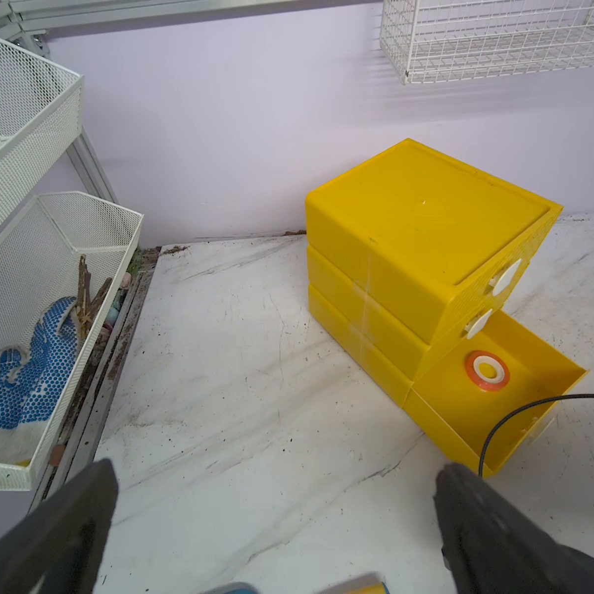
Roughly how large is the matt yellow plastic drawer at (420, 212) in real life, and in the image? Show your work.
Actual span: about 21.7 cm
Edge pixels: (362, 163), (511, 290)
Span in the image = sqrt((511 - 362)^2 + (290 - 163)^2) = 196 px
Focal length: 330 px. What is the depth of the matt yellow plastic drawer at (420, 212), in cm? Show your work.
Depth = focal length * actual span / span in the image = 330 * 21.7 / 196 = 36.5 cm
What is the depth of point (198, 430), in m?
0.463
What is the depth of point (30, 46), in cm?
46.5
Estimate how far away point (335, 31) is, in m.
0.465
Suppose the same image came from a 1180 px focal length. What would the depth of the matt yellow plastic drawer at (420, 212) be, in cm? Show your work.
Depth = focal length * actual span / span in the image = 1180 * 21.7 / 196 = 130.6 cm
